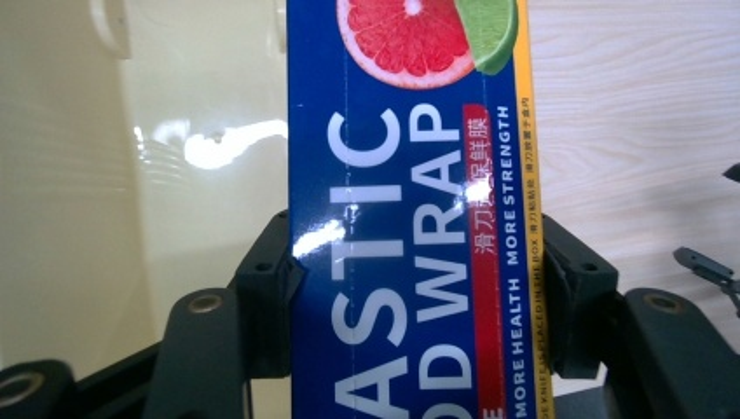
Q: How do point [295, 292] and point [187, 353] compare, which is closer to the camera?
A. point [295, 292] B. point [187, 353]
A: B
Q: How do point [295, 149] and point [234, 226] compare, which is closer to the camera?
A. point [234, 226] B. point [295, 149]
A: B
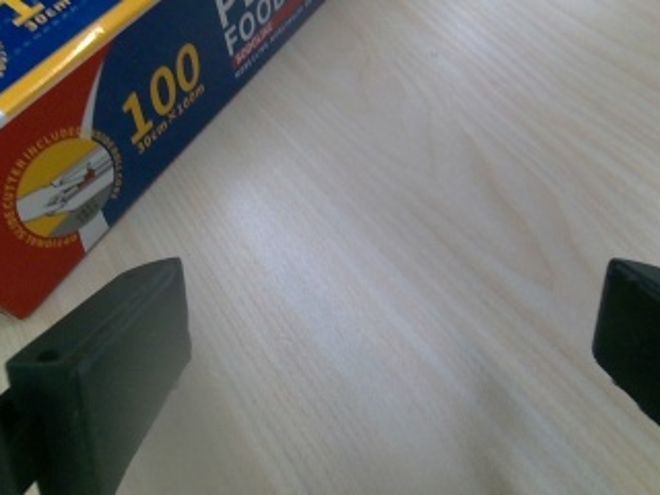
Q: How do point [347, 331] and point [390, 143] compare, which is closer to the camera?
A. point [390, 143] B. point [347, 331]
A: B
